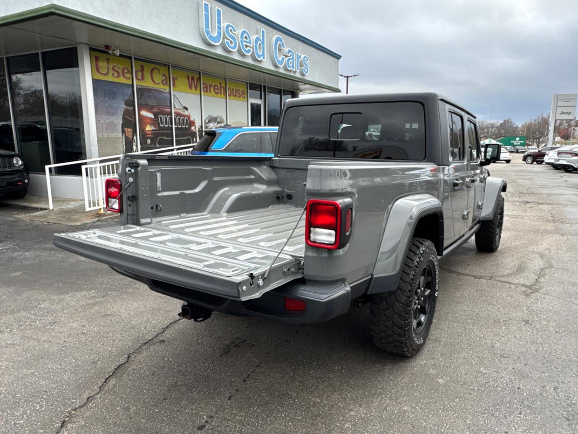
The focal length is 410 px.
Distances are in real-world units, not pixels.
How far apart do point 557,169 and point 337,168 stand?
96.5ft

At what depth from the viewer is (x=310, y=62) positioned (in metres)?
15.9

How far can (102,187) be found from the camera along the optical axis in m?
9.74

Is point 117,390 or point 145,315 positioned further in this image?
point 145,315

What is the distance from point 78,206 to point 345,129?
7604 mm

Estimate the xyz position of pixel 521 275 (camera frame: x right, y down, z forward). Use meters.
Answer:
(2.93, 0.73, 5.13)

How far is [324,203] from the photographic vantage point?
7.08ft

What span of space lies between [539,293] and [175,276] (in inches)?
162

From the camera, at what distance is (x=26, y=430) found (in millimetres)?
2333

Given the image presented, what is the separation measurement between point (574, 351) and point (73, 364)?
387cm

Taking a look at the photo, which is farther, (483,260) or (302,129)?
(483,260)

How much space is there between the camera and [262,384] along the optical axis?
2800mm

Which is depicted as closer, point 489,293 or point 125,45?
point 489,293

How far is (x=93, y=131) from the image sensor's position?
32.4 ft

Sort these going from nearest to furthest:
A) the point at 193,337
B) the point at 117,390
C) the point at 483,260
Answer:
the point at 117,390 < the point at 193,337 < the point at 483,260

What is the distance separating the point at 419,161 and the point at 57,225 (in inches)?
273

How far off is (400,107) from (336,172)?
6.05ft

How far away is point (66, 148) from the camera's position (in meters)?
10.4

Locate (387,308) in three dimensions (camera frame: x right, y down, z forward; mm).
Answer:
(682, 633, 2812)

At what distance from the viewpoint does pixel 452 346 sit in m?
3.31

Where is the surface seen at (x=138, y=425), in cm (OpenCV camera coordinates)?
(-88, 121, 239)

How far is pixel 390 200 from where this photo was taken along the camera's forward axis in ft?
8.95

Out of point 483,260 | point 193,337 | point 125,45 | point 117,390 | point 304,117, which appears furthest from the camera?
point 125,45
